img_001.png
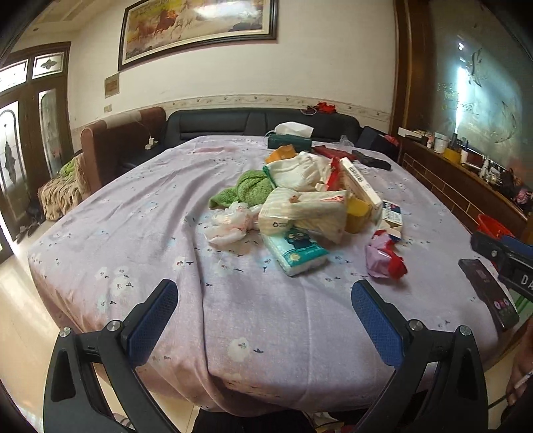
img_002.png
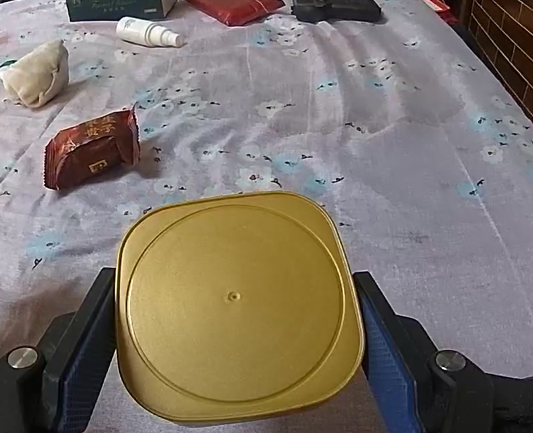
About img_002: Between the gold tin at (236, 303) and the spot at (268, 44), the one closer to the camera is the gold tin at (236, 303).
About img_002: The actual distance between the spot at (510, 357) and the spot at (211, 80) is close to 32 centimetres.
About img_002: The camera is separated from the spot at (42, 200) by 25 centimetres.
